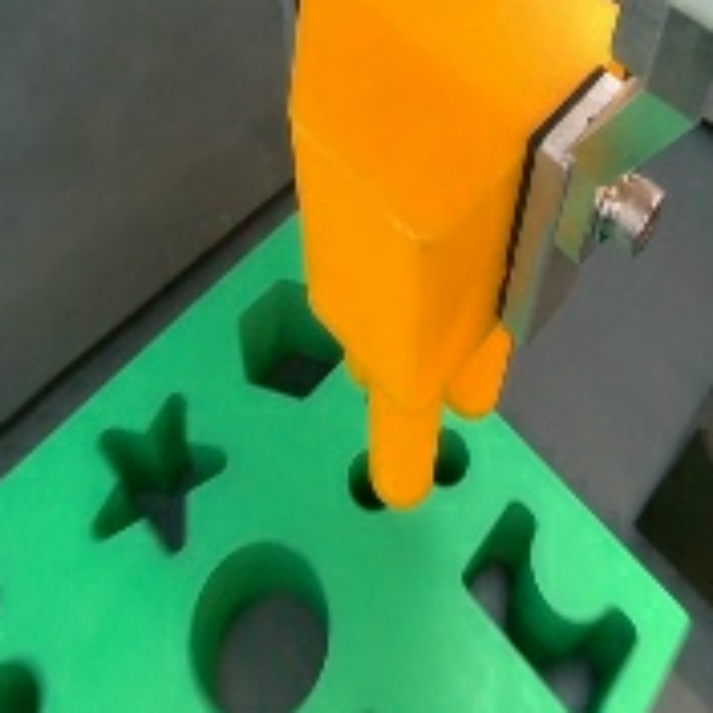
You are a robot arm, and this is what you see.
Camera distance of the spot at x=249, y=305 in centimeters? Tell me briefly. I'd say 30.5cm.
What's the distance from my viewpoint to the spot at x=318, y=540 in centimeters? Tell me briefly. Approximately 25.6cm.
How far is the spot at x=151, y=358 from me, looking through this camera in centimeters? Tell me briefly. 29.2cm, roughly.
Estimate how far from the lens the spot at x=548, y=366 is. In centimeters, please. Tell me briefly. 35.0cm, roughly.
